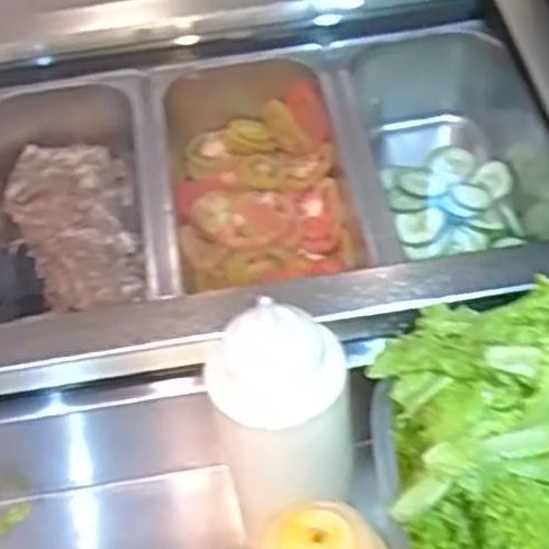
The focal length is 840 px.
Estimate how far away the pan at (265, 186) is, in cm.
76.8
